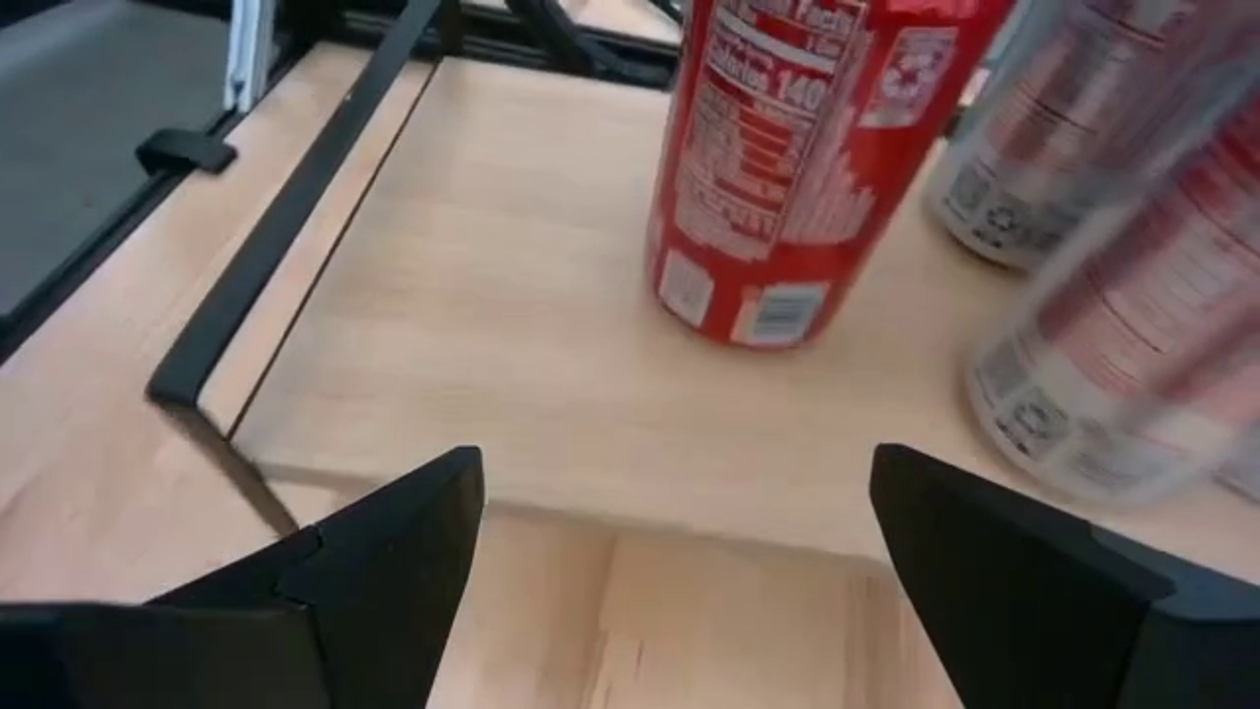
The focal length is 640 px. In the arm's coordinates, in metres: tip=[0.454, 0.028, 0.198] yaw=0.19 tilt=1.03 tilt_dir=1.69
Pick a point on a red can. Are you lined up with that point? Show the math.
Red can: at (798, 166)
Spot straight below the gripper: (644, 581)
Gap right in the image ≈ 0.030 m
Gap up in the image ≈ 0.077 m
Image right, in the arm's axes = (cos(yaw), sin(yaw)) = (cos(0.19), sin(0.19)) = (0.982, 0.189)
Image up, in the arm's axes = (-sin(yaw), cos(yaw)) = (-0.189, 0.982)
Move = gap right · image right + gap up · image up = 0.030 · (0.982, 0.189) + 0.077 · (-0.189, 0.982) = (0.015, 0.081) m
Target = tip + move = (0.454, 0.028) + (0.015, 0.081) = (0.469, 0.109) m
Length of the move = √(0.015² + 0.081²) = 0.082 m
Lined up (within 0.02 m)? 0.082 ≥ 0.02, so no
